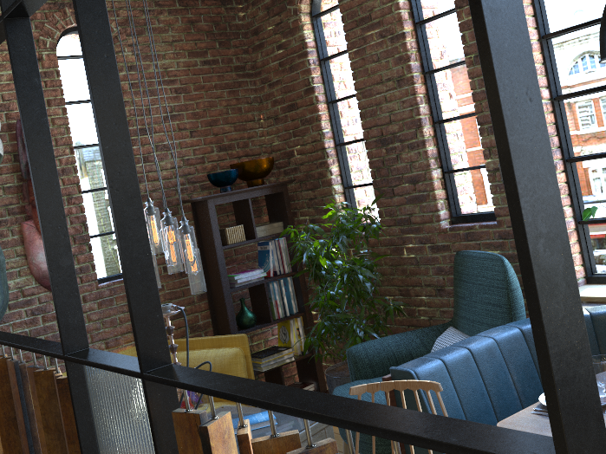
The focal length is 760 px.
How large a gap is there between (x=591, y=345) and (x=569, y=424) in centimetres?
323

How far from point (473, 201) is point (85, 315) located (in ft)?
8.42

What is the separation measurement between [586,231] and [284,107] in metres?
2.34

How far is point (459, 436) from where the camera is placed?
701 millimetres

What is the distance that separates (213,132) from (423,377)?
3000 mm

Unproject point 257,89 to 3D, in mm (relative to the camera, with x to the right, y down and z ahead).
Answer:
(-352, -1069, 5877)

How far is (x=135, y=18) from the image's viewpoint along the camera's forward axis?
5.30m

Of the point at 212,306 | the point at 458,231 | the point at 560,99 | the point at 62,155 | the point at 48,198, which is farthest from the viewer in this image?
the point at 212,306

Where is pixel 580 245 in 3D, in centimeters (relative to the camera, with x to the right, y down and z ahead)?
(150, 9, 428)

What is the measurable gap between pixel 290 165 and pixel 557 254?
5.16m

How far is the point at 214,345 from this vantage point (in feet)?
16.4

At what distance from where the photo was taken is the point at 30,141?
142 cm

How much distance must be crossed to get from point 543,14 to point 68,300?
353 cm

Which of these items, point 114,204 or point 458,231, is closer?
point 114,204

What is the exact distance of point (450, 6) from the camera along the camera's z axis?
4499mm

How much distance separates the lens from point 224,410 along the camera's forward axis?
4208mm

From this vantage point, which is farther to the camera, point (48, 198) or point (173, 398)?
point (48, 198)

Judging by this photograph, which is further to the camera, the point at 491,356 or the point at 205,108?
the point at 205,108

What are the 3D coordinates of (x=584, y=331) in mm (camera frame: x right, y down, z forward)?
(217, 80, 617)

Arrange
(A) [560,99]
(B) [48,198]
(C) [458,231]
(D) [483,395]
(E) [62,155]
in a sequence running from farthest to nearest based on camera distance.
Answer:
(E) [62,155], (C) [458,231], (A) [560,99], (D) [483,395], (B) [48,198]

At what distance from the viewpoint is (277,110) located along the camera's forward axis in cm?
573

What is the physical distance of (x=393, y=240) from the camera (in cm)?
504

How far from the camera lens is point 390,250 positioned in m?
5.09
